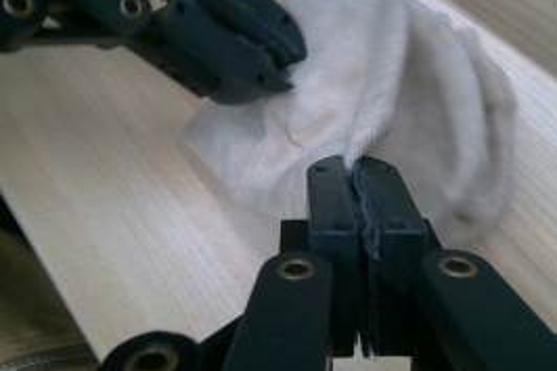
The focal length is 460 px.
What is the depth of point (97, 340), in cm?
15.9
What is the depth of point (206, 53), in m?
0.114
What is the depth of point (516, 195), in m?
0.139
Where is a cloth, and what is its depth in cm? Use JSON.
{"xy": [444, 122], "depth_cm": 10.4}
